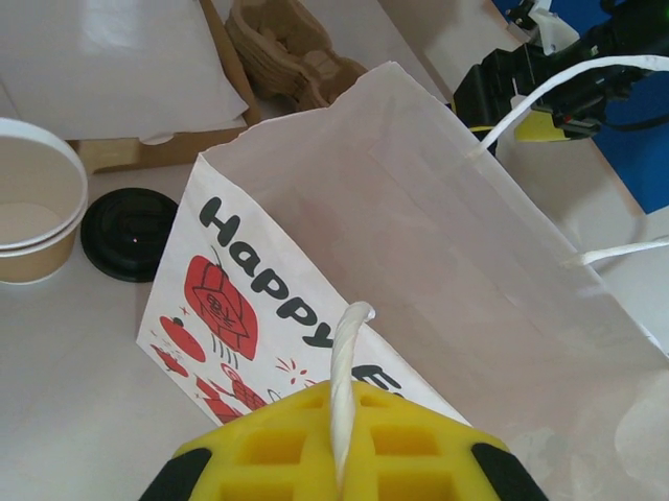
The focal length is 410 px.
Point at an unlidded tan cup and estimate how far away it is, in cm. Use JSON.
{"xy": [43, 174], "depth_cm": 28.1}
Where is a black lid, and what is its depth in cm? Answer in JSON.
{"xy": [127, 224], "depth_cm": 34.4}
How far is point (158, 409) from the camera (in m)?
0.319
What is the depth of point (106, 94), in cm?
36.8
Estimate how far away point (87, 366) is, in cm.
30.8
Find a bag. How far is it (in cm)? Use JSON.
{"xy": [583, 399], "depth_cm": 22.2}
